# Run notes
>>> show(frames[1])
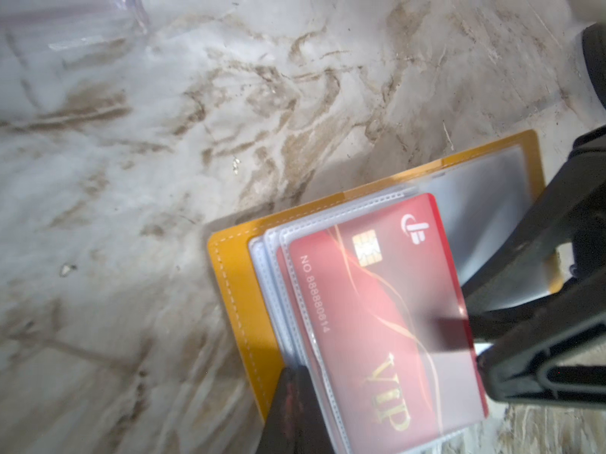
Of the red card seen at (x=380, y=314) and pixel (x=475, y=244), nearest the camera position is the red card seen at (x=380, y=314).
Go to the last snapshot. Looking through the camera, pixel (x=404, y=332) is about 0.087 m away.
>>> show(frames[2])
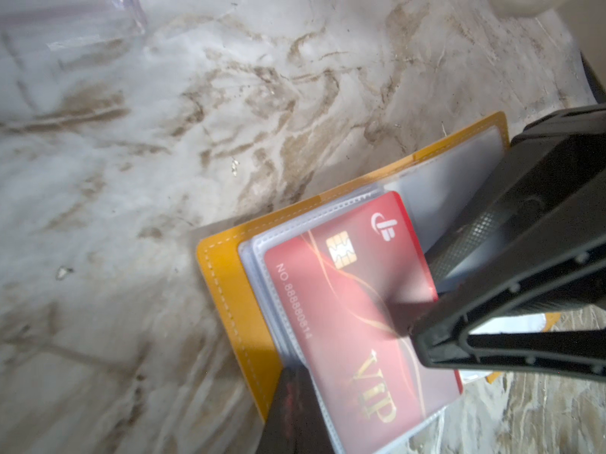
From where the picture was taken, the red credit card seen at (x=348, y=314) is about 0.090 m away.
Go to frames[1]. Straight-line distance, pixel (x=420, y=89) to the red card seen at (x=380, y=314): 0.145 m.
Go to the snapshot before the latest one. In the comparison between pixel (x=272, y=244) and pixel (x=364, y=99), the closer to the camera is pixel (x=272, y=244).
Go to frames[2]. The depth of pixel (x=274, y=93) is 0.118 m.
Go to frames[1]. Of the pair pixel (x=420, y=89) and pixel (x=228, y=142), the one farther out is pixel (x=420, y=89).
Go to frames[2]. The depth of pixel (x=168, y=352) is 0.082 m.
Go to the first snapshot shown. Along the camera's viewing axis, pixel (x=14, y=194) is 0.072 m out.
